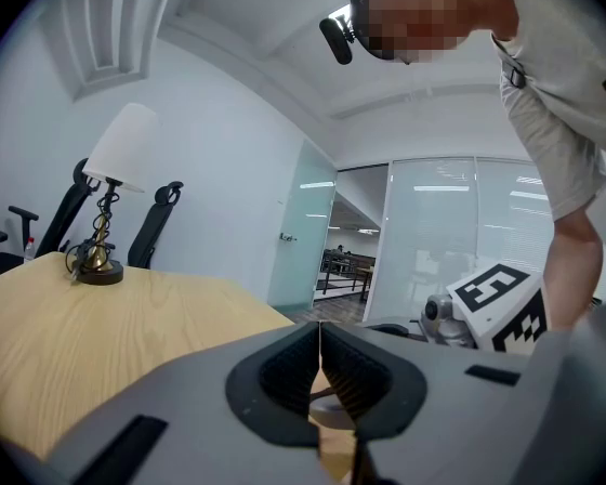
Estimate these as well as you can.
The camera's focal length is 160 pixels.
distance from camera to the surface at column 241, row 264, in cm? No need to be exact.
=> 164
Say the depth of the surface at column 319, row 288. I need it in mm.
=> 3412
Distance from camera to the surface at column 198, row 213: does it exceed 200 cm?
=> nope
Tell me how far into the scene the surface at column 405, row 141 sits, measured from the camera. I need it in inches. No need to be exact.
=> 72
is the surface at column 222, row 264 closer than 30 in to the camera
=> nope
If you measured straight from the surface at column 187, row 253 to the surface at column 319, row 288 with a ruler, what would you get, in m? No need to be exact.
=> 2.69
